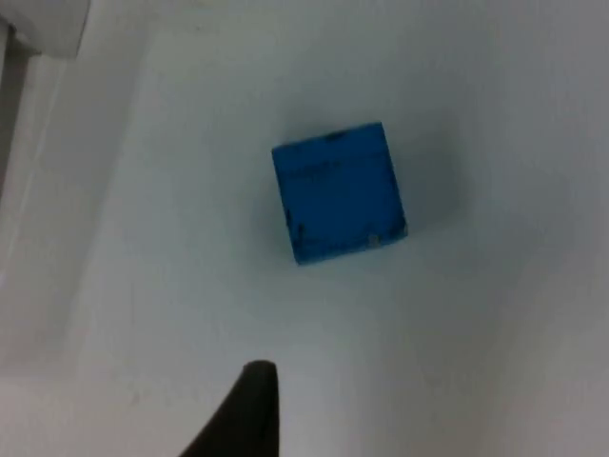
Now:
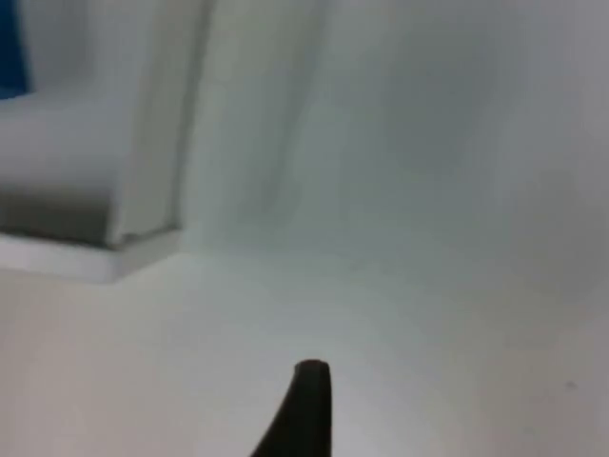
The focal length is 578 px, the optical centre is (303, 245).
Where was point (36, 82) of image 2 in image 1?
out of view
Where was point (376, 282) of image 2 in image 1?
[167, 399]
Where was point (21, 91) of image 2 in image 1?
out of view
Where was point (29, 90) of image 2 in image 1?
out of view
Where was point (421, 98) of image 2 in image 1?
[213, 235]
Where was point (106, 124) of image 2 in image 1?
out of view
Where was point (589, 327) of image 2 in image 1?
[353, 444]
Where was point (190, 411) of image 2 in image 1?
out of view
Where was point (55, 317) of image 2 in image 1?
out of view
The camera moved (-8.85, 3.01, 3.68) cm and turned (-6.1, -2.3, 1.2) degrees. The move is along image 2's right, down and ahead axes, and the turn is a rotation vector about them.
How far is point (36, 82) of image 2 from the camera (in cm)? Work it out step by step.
Match in image 1: out of view, so can't triangulate
Depth by eye ≈ 27.4 cm
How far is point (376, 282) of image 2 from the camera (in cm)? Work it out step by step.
Match in image 1: (167, 399)
Lens distortion: small
With the camera's turn undone = (167, 399) rotated by (6.1, 2.3, -1.2) degrees = (197, 336)
Parallax in x = 197 - 376 = -179 px
Pixels from centre = 197 - 303 = -106 px
Depth = (focal length × move right - pixels from centre × move ahead) / parallax = (578 × (-8.85) - (-106) × 3.68) / (-179) = (-5115.3 - (-390.08)) / (-179) = -4725.22 / (-179) = 26.4 cm
